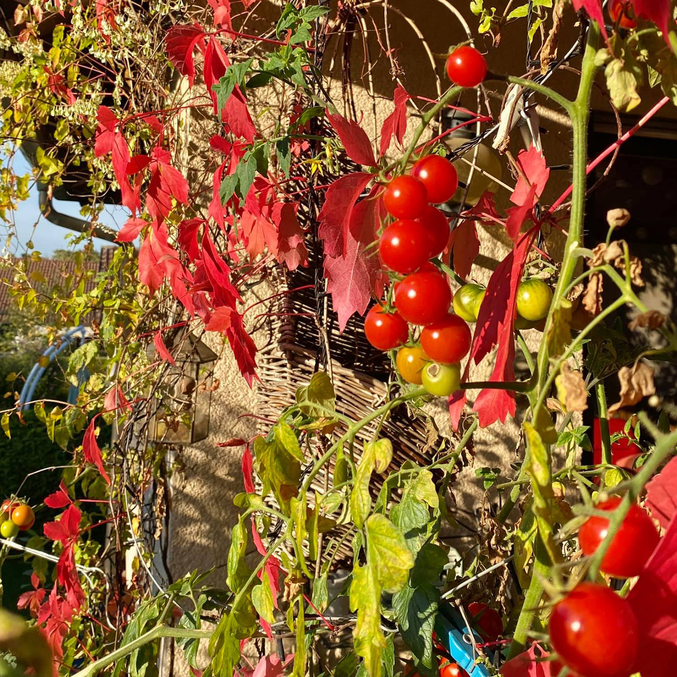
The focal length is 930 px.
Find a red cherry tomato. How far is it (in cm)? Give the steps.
Pixel: (623, 541)
Edges: (585, 523), (650, 554)
Apparent size = √((650 − 585)² + (554 − 523)²) = 72 px
Real size ≈ 3.1 cm
Distance from the camera = focal length × real size / apparent size = 930 × 3.1 / 72 = 40.0 cm
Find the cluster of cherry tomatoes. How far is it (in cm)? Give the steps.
Pixel: (431, 283)
Edges: (417, 161), (445, 395)
Apparent size = √((445 − 417)² + (395 − 161)²) = 236 px
Real size ≈ 12.8 cm
Distance from the camera = focal length × real size / apparent size = 930 × 12.8 / 236 = 50.4 cm
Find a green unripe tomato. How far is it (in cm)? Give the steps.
Pixel: (441, 378)
Edges: (421, 379), (460, 378)
Apparent size = √((460 − 421)² + (379 − 378)²) = 39 px
Real size ≈ 2.1 cm
Distance from the camera = focal length × real size / apparent size = 930 × 2.1 / 39 = 50.1 cm
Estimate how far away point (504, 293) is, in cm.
52.5
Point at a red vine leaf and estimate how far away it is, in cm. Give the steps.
Pixel: (500, 333)
Edges: (485, 426), (525, 233)
Apparent size = √((525 − 485)² + (426 − 233)²) = 197 px
Real size ≈ 11.2 cm
Distance from the camera = focal length × real size / apparent size = 930 × 11.2 / 197 = 52.9 cm
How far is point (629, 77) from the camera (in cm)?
46.7
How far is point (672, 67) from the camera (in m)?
0.493
